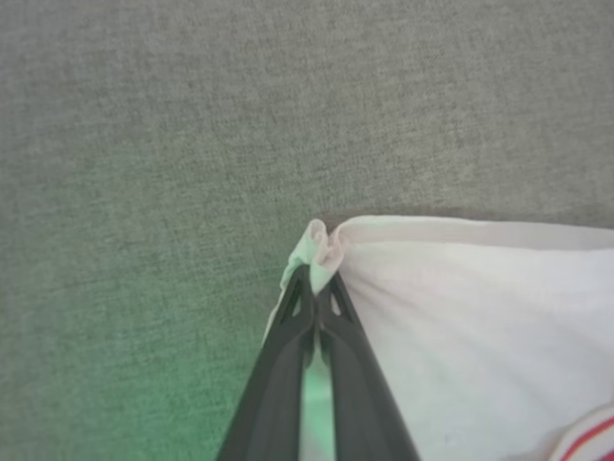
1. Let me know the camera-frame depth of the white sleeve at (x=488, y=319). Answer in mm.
It's 99 millimeters away.
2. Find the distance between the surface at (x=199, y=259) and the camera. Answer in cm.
The surface at (x=199, y=259) sits about 9.9 centimeters away.
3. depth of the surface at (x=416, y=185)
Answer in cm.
About 10.2 centimeters.
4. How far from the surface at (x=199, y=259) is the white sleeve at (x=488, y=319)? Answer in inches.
About 3.7 inches, straight-line.
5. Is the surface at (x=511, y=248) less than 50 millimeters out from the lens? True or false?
False
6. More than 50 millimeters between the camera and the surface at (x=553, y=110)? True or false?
True
